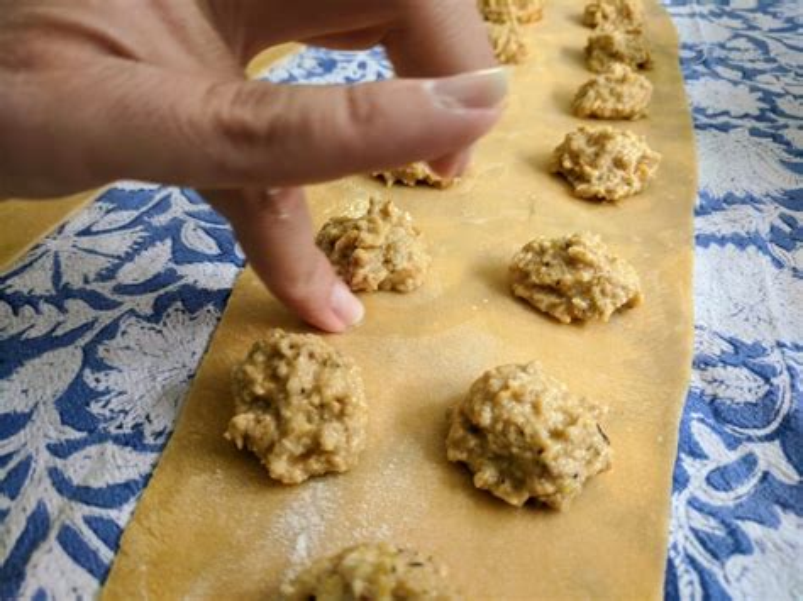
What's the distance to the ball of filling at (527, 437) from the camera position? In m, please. 0.175m
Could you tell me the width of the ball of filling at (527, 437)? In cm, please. 2.6cm
